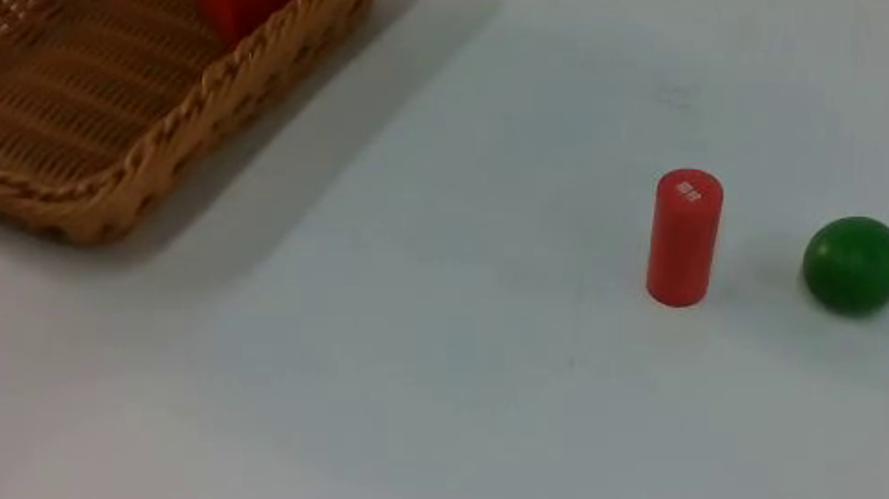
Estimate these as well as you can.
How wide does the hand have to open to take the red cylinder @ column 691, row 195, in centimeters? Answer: I'd estimate 2.7cm.
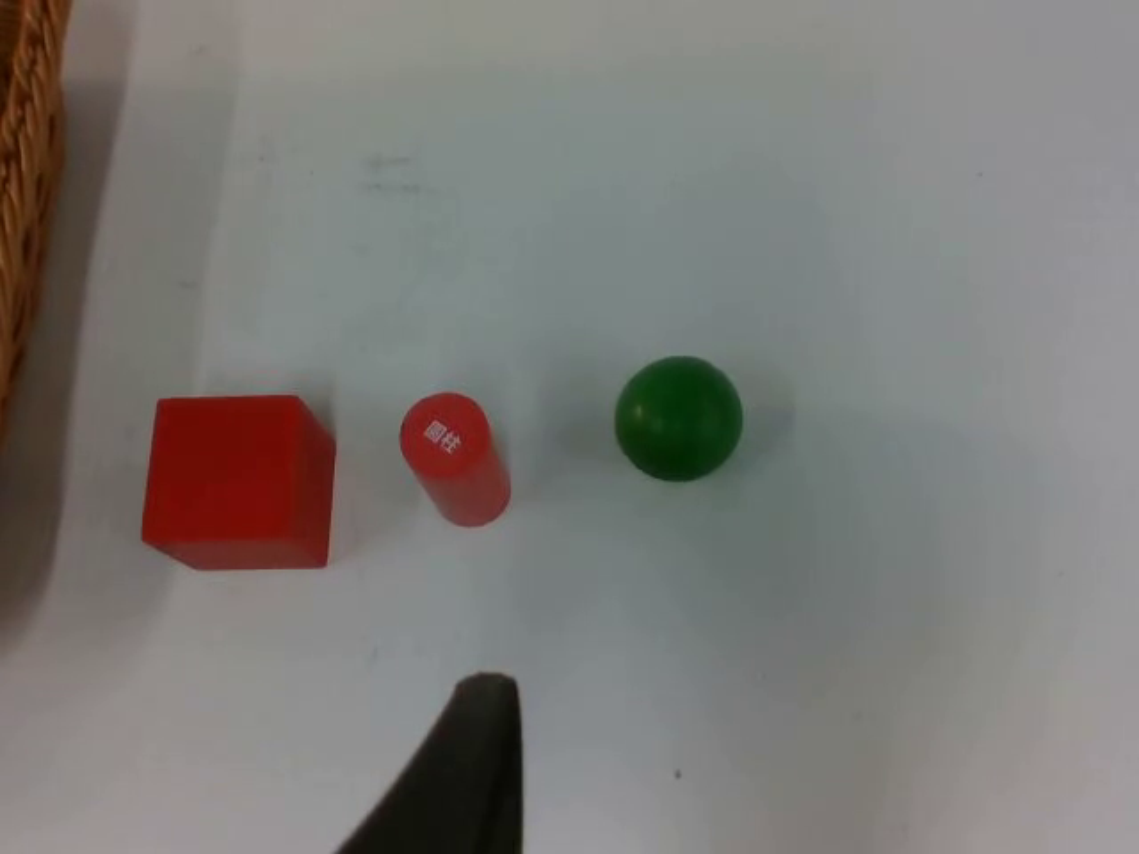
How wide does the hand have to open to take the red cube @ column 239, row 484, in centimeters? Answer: I'd estimate 6.3cm.
